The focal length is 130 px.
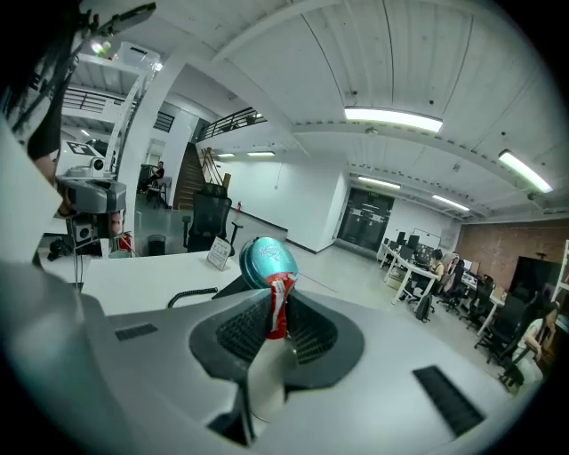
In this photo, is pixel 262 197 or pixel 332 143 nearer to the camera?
pixel 332 143

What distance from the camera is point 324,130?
7.262 feet

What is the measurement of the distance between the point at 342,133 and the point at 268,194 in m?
3.061

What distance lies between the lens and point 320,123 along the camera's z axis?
224.6cm

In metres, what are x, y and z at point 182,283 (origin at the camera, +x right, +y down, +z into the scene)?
(-0.353, 0.205, 0.376)

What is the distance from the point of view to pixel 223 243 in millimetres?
556

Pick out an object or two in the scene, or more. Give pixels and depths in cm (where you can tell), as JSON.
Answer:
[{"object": "red tea bag", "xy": [277, 307]}, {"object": "teal lid", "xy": [268, 261], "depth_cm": 16.3}]

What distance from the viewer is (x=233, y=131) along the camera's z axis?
3636 mm

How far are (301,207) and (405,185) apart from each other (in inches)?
132.96

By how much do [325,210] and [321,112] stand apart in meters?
2.329

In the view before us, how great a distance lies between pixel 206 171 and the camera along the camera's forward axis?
4470 mm

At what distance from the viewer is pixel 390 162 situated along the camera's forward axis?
2.594 meters

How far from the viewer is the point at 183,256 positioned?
1.697ft

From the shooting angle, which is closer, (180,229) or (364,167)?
(180,229)

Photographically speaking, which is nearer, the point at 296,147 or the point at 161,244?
the point at 161,244

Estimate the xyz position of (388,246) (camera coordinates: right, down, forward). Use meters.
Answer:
(3.303, 0.709, 3.543)

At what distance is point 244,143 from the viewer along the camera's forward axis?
165.67 inches

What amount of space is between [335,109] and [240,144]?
3657 mm
